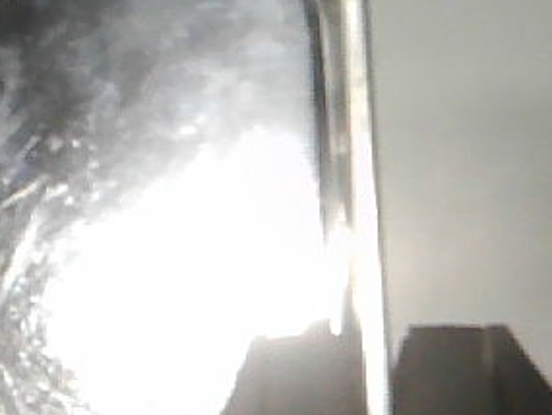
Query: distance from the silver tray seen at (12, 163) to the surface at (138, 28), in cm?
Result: 5
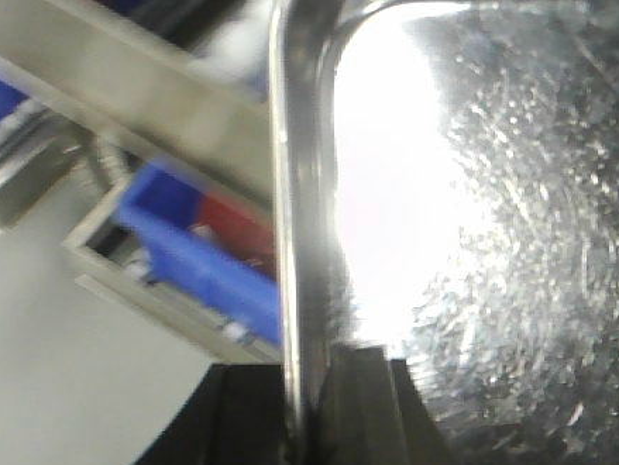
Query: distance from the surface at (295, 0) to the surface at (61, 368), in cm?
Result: 110
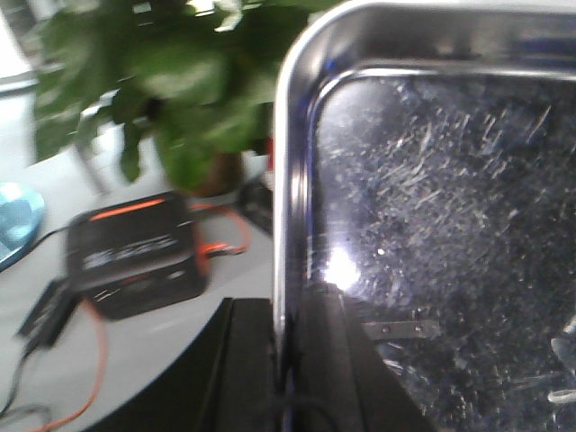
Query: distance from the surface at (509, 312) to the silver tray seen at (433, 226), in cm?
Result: 4
